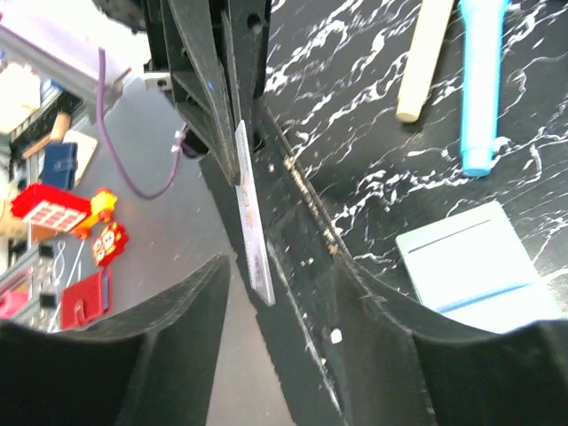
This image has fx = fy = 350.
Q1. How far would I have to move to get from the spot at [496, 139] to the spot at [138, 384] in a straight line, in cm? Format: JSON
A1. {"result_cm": 40.1}

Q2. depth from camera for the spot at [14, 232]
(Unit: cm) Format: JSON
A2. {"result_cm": 209.5}

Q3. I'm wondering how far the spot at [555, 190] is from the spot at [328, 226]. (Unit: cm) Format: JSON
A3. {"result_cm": 22.6}

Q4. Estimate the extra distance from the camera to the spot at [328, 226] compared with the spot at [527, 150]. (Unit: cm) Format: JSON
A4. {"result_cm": 8.0}

